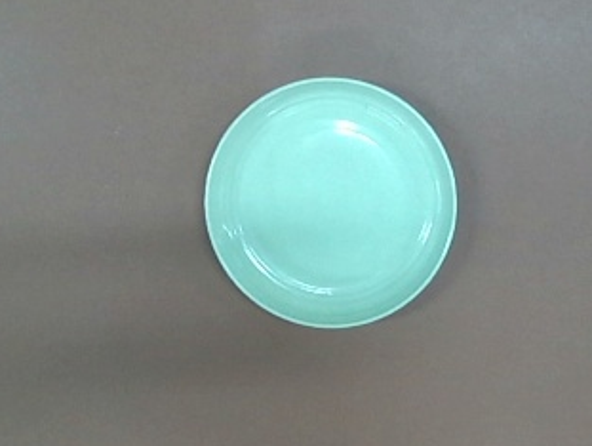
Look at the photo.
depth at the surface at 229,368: 63.6 centimetres.
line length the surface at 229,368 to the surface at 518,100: 32.8 centimetres.
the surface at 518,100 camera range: 57.5 centimetres.
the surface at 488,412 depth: 61.4 centimetres.
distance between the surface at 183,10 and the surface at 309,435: 36.7 centimetres.
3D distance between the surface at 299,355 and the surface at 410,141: 20.2 centimetres.
